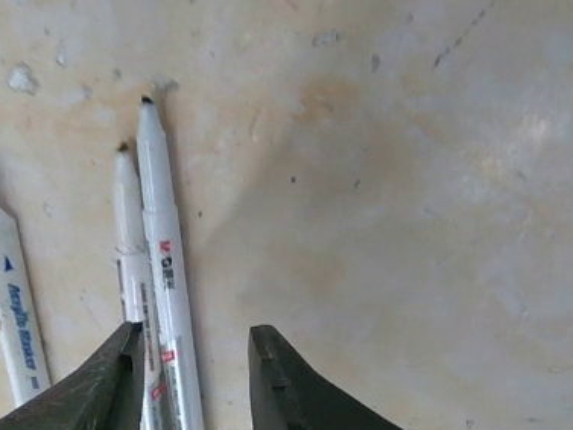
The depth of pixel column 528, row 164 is 15.2cm.
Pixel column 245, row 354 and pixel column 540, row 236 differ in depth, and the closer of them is pixel column 540, row 236.
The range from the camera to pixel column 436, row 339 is 17.3cm.
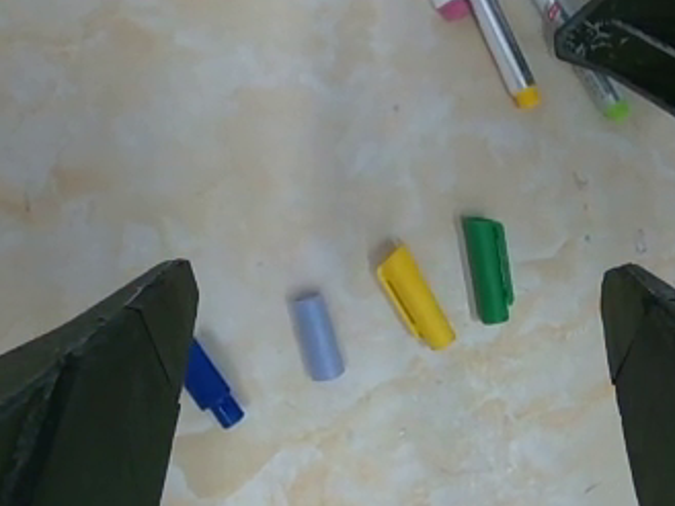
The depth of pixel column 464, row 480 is 31.6cm.
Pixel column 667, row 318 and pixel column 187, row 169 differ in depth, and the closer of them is pixel column 667, row 318.
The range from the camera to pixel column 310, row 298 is 29.7cm.
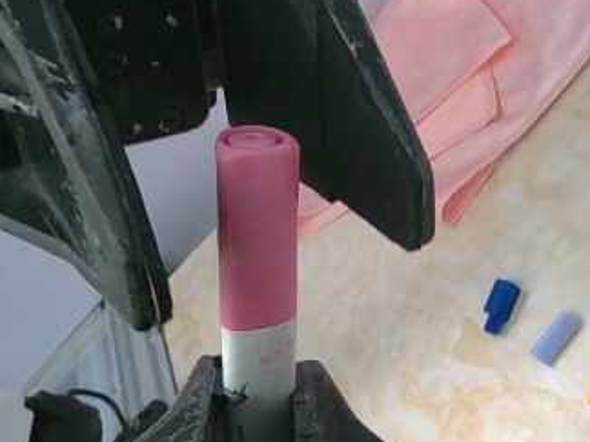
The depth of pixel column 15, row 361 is 83.0cm.
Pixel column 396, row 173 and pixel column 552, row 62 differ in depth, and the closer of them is pixel column 396, row 173.
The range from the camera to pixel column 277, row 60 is 12.8cm.
